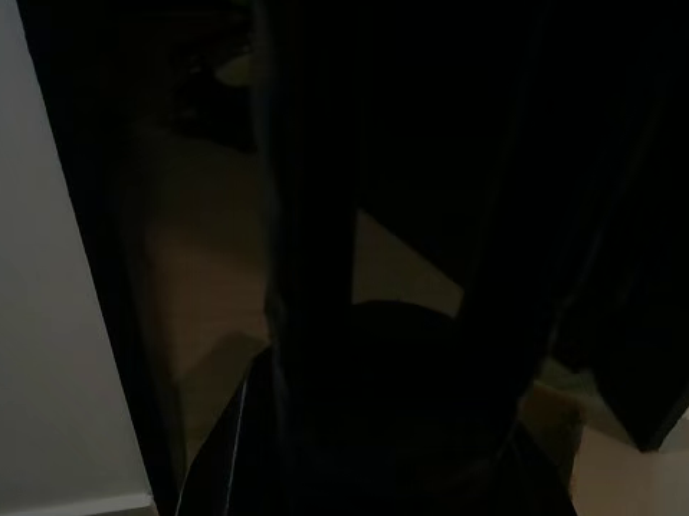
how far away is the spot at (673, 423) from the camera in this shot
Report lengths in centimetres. The spot at (673, 423) sits about 96.4 centimetres away.
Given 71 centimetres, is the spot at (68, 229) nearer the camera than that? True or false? True
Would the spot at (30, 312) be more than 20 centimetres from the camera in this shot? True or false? True
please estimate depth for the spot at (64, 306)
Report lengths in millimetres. Depth: 555 millimetres.
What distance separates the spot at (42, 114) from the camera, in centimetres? That's 44.0 centimetres.
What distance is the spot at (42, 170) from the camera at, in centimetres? Estimated at 46.7 centimetres.
